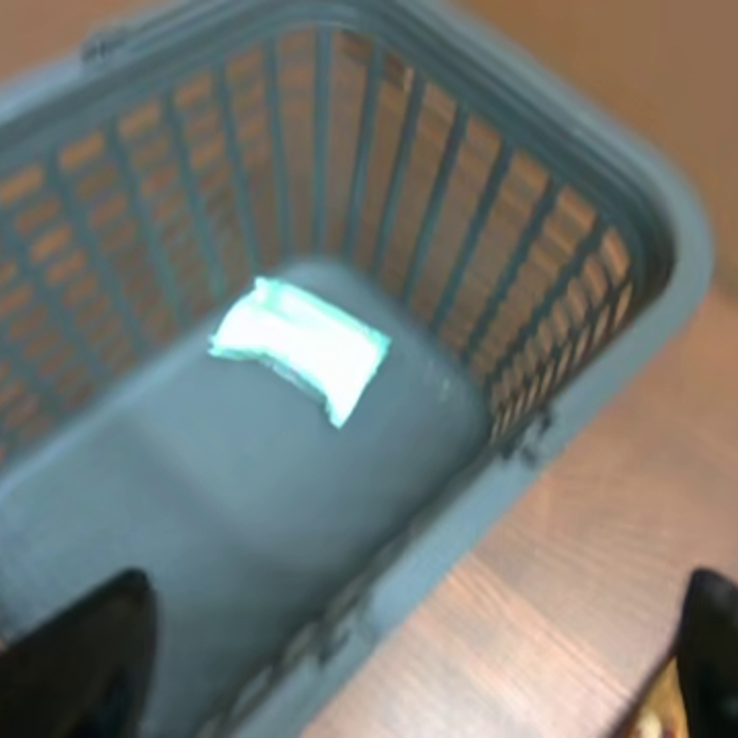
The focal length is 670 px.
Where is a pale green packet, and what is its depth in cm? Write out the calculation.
Position in the image: (283, 329)
Edges: (231, 306), (366, 384)
Apparent span = sqrt((366 - 231)^2 + (384 - 306)^2) = 156 px
Actual span: about 12.6 cm
Depth = focal length * actual span / apparent span = 670 * 12.6 / 156 = 54.1 cm
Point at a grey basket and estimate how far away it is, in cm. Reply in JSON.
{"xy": [9, 443], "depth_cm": 44.8}
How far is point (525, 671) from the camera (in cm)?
48.4
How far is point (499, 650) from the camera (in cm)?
48.8
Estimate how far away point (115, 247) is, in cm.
40.4
